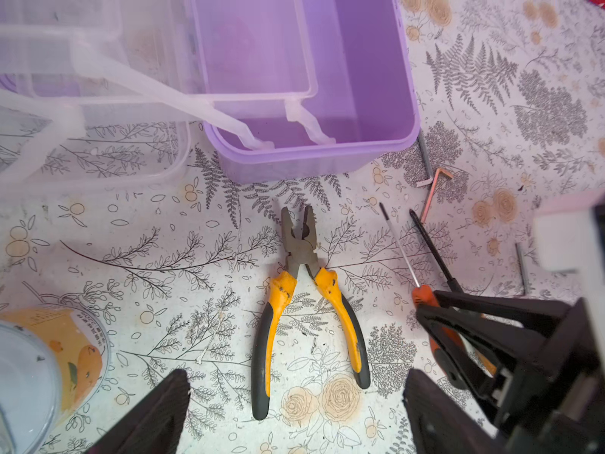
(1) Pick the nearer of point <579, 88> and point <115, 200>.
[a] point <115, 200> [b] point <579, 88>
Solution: a
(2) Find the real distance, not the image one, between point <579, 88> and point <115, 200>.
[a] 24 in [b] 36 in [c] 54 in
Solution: a
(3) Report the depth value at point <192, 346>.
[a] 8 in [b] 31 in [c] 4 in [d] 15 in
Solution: a
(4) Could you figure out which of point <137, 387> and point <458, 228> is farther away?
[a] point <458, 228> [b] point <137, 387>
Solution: a
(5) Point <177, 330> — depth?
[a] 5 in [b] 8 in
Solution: b
